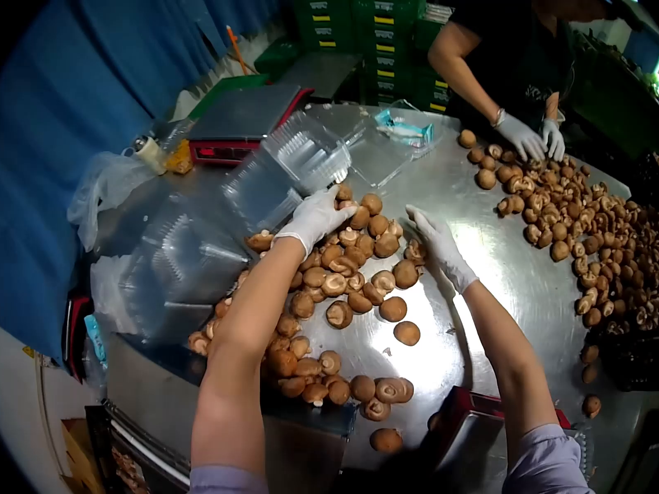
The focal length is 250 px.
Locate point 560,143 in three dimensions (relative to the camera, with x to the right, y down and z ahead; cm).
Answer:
(66.8, -31.2, 45.6)

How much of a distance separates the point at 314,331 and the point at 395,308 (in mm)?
160

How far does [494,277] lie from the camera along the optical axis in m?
0.45

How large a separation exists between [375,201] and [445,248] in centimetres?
18.8

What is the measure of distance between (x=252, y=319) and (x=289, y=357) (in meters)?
0.17

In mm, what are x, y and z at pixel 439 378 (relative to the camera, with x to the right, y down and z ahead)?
(207, 252, 403)

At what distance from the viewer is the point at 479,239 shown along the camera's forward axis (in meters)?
0.48

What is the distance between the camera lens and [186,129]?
0.63 metres

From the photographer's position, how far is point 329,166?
491mm

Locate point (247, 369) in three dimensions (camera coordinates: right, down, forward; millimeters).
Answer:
(-86, 125, 229)

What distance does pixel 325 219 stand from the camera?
0.40 meters

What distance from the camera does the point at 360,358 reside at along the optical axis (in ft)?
1.45

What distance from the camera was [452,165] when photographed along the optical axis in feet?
1.85

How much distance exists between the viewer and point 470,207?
0.52 metres

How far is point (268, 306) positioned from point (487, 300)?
31.3cm

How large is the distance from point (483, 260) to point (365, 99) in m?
1.46

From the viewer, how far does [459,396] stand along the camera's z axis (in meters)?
0.35

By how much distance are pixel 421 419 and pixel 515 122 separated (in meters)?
0.72
